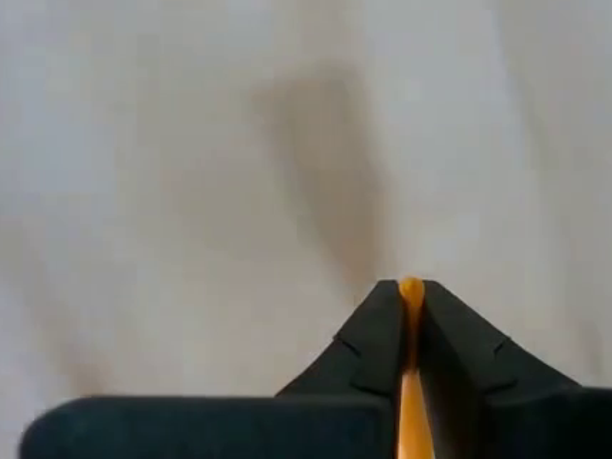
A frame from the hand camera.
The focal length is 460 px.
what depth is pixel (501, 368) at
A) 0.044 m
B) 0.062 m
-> B) 0.062 m
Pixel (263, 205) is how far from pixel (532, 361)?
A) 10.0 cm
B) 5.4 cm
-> A) 10.0 cm
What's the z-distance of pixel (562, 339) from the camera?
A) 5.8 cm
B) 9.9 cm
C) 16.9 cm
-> C) 16.9 cm
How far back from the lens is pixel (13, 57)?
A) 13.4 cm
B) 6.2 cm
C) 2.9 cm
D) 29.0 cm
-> A) 13.4 cm
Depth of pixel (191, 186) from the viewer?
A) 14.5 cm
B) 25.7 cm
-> A) 14.5 cm
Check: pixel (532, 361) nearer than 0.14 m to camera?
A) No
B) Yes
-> B) Yes
